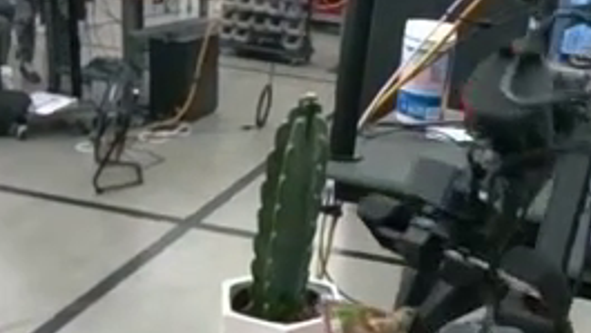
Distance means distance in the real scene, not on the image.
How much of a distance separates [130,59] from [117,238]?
5.432 feet

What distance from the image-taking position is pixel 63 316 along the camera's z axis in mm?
2691

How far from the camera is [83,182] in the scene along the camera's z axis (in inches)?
154.06

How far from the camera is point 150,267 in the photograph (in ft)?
10.037

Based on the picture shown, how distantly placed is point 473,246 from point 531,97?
0.122 metres

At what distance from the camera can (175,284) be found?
2920 millimetres

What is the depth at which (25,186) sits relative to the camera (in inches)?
150.19

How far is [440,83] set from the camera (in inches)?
63.37

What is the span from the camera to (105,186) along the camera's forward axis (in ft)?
12.664

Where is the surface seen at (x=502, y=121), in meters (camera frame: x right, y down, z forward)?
(0.155, -0.033, 0.525)

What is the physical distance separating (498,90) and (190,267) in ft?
8.691

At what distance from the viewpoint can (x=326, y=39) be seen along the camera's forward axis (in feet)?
18.743

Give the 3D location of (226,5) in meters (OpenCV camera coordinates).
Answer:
(-0.461, -1.136, 5.442)

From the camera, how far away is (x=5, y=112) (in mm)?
4536

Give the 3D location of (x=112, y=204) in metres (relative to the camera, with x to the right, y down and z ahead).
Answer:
(-0.854, 0.192, 3.649)
